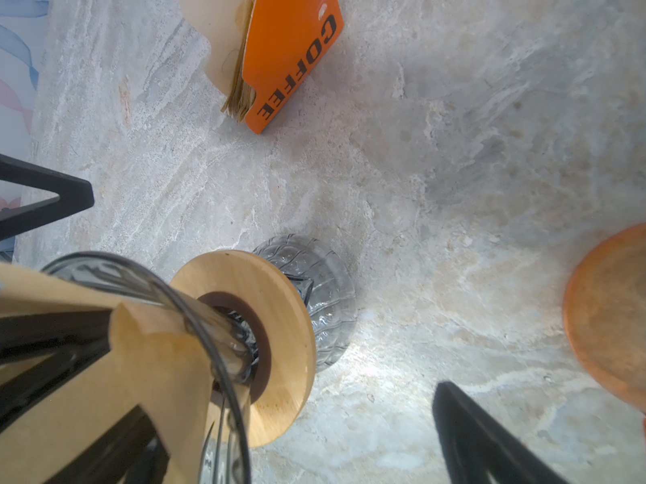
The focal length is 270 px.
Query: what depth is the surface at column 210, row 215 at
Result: 28.0 cm.
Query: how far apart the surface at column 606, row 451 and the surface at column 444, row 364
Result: 9.9 cm.
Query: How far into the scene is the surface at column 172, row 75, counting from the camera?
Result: 29.1 cm.
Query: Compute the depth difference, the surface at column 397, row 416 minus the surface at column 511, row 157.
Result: 3.1 cm.
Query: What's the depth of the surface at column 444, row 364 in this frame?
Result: 21.1 cm.
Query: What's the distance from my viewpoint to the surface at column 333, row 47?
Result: 23.1 cm.
